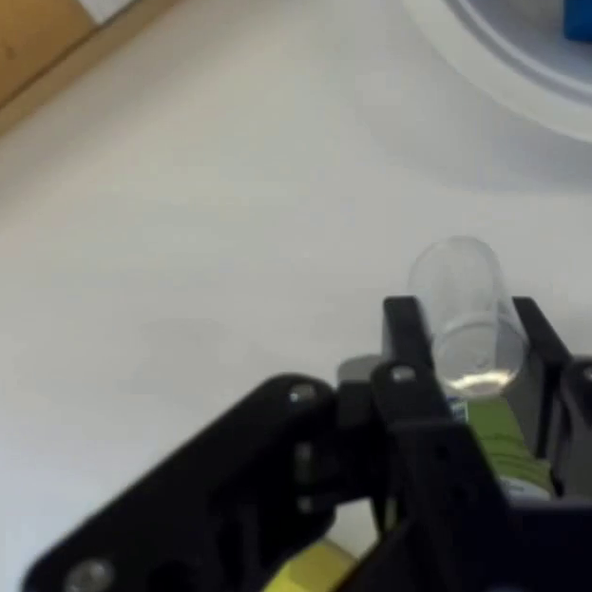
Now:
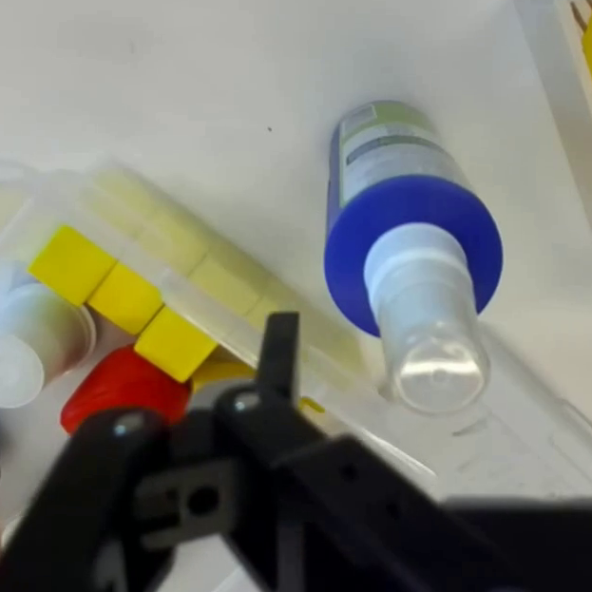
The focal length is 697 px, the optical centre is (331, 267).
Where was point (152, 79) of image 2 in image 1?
[218, 370]
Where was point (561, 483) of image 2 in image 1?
out of view
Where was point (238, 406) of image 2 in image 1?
on the gripper
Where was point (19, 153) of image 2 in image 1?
[85, 440]
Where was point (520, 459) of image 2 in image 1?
out of view
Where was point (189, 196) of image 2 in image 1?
hidden
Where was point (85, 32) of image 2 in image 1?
[146, 327]
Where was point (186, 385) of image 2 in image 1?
out of view
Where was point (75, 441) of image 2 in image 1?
on the gripper
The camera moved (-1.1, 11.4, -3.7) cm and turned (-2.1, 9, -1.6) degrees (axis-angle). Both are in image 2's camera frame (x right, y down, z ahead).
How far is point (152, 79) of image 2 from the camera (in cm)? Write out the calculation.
In image 1: (218, 370)
Lens distortion: small
Corrected for the turn = (218, 370) rotated by (2.1, -9, 1.6) degrees = (100, 343)
Disparity in y = 343 − 79 = 264 px
Pixels from centre = 343 − 267 = 76 px
Depth = (focal length × move down − pixels from centre × move ahead) / disparity = (697 × 11.4 − 76 × (-3.7)) / 264 = (7945.8 − (-281.2)) / 264 = 8227 / 264 = 31.2 cm
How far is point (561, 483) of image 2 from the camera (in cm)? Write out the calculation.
In image 1: out of view, so can't triangulate
Estimated depth ≈ 38.2 cm
